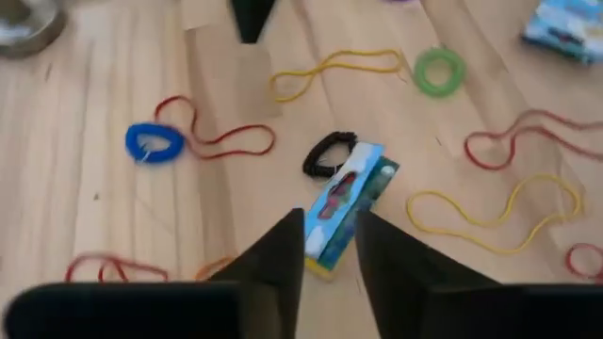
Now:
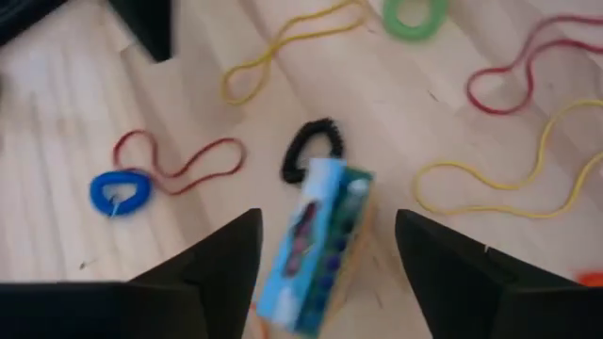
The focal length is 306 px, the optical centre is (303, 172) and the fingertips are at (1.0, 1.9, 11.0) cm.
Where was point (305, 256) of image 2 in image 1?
[337, 208]
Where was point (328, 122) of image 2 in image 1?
[352, 136]
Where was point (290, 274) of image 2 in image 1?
[324, 218]
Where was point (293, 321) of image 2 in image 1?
[319, 250]
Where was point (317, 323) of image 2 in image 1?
[335, 259]
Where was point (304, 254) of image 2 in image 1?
[337, 206]
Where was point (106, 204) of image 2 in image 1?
[137, 149]
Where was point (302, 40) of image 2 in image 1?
[346, 68]
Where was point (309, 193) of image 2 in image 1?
[350, 165]
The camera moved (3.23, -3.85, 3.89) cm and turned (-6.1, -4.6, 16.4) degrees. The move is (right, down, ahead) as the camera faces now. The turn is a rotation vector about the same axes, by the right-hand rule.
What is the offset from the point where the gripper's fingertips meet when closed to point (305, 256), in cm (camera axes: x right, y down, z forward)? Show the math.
In image 1: (337, 208)
Lens distortion: small
Corrected for the turn = (337, 208) rotated by (6.1, 4.6, -16.4) degrees = (366, 161)
Shift in y = 161 − 256 = -95 px
Pixels from centre = 161 − 172 = -11 px
Depth = (focal length × move down − pixels from centre × move ahead) ÷ shift = (306 × (-3.85) − (-11) × 3.89) ÷ (-95) = (-1178.1 − (-42.79)) ÷ (-95) = -1135.31 ÷ (-95) = 12.0 cm
Right of the camera = (x − centre x) × depth ÷ focal length = (305 − 303) × 12.0 ÷ 306 = 0.1 cm
Down from the camera = (y − centre y) × depth ÷ focal length = (256 − 172) × 12.0 ÷ 306 = 3.3 cm
From the fingertips = (right, down, depth) − fingertips = (0.1, 3.3, 12.0) − (1.0, 1.9, 11.0) = (-0.9, 1.4, 1.0) cm
Is that point where the fingertips would close? maybe
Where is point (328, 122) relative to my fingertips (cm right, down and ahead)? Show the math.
In image 1: (352, 136)
Lens distortion: small
Corrected for the turn = (352, 136) rotated by (6.1, 4.6, -16.4) degrees = (361, 86)
Shift in y = 86 − 122 = -36 px
Pixels from centre = 86 − 172 = -86 px
Depth = (focal length × move down − pixels from centre × move ahead) ÷ shift = (306 × (-3.85) − (-86) × 3.89) ÷ (-36) = (-1178.1 − (-334.54)) ÷ (-36) = -843.56 ÷ (-36) = 23.4 cm
Right of the camera = (x − centre x) × depth ÷ focal length = (328 − 303) × 23.4 ÷ 306 = 1.9 cm
Down from the camera = (y − centre y) × depth ÷ focal length = (122 − 172) × 23.4 ÷ 306 = -3.8 cm
From the fingertips = (right, down, depth) − fingertips = (1.9, -3.8, 23.4) − (1.0, 1.9, 11.0) = (0.9, -5.7, 12.4) cm
Is that point where the fingertips would close? no
